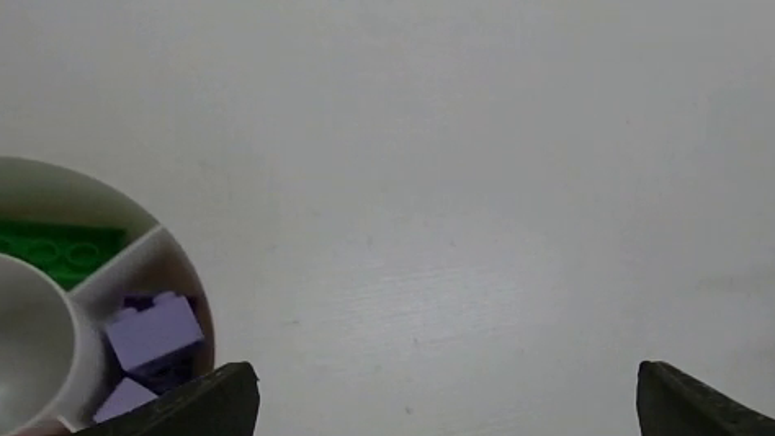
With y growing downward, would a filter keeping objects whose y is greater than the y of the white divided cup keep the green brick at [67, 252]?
no

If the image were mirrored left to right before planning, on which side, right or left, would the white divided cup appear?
right

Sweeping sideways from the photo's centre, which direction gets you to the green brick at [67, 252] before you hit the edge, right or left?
left

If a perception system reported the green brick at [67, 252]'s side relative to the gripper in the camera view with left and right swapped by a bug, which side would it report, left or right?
right

